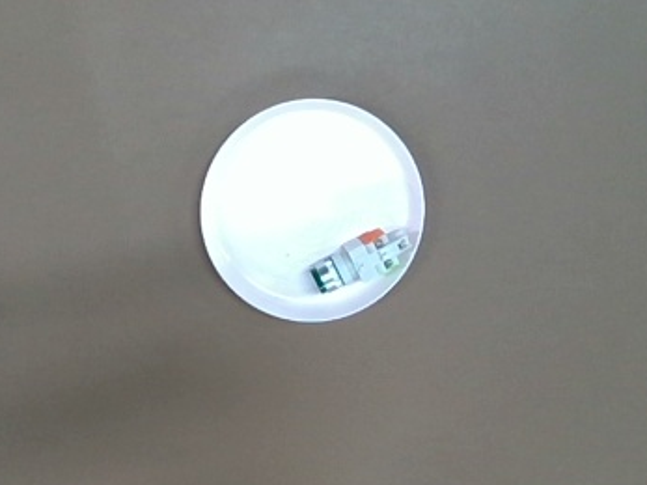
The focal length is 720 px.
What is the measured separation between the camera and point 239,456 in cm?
64.3

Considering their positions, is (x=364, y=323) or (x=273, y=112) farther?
(x=364, y=323)

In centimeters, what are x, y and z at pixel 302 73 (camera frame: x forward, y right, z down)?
(60.0, -1.8, -13.8)

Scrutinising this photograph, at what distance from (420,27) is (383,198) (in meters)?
0.141

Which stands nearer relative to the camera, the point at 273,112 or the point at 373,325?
the point at 273,112

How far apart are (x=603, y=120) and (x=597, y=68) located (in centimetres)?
4.3

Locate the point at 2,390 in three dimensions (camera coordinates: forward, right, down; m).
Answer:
(0.611, -0.286, 0.133)

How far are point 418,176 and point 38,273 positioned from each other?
0.333 meters

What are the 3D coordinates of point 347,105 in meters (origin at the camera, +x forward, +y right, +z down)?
(0.599, 0.018, -0.111)

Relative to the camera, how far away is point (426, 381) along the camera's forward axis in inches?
25.59

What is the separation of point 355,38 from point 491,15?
0.364 ft

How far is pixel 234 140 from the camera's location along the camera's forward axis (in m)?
0.589

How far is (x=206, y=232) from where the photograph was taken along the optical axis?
59.3 centimetres

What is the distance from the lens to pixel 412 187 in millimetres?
614

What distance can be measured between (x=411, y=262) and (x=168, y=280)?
8.20 inches

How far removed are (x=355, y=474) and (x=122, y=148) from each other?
35.6 centimetres

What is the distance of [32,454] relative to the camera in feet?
2.043

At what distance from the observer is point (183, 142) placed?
1.960 feet

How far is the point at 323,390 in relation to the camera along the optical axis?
2.104ft

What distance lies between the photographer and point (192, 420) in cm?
63.3

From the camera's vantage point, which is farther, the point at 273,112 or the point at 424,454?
the point at 424,454
